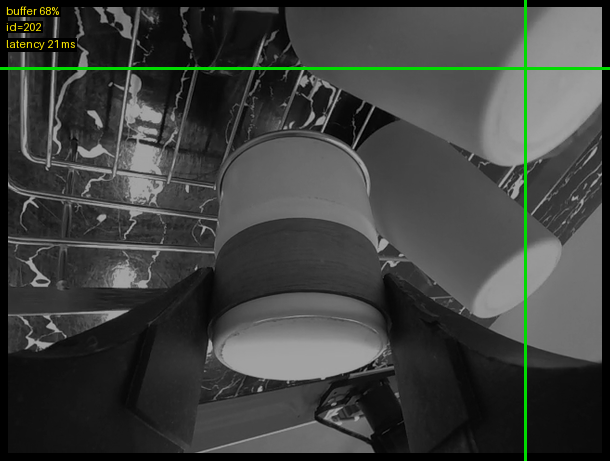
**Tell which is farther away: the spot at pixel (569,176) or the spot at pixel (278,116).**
The spot at pixel (569,176)

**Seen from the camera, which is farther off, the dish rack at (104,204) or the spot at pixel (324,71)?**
The dish rack at (104,204)

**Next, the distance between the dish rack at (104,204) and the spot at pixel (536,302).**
29.1 in

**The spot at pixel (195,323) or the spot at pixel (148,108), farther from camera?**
The spot at pixel (148,108)

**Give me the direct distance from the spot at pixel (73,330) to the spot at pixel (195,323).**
9.6 in

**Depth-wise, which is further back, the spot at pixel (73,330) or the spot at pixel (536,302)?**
The spot at pixel (536,302)

